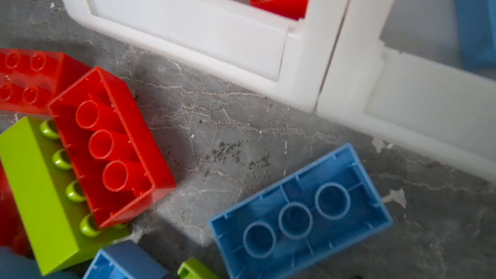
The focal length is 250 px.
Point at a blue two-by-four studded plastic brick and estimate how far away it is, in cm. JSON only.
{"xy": [322, 209], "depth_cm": 9.7}
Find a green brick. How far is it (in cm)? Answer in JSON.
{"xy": [66, 237], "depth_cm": 10.2}
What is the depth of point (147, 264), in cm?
11.6
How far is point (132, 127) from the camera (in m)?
0.11
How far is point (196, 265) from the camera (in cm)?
11.4
